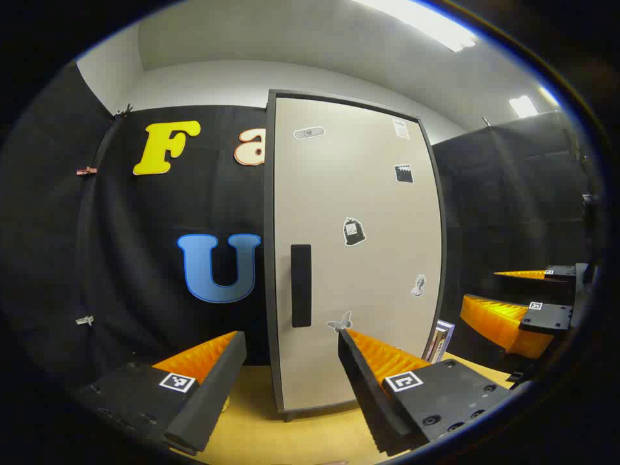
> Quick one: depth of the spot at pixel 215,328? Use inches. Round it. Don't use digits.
Twenty-seven inches
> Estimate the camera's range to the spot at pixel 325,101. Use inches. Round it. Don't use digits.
Fourteen inches
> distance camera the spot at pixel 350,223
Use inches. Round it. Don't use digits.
Thirteen inches
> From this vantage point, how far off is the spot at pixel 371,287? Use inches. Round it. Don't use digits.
Thirteen inches
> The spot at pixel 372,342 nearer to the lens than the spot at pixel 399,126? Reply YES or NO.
YES
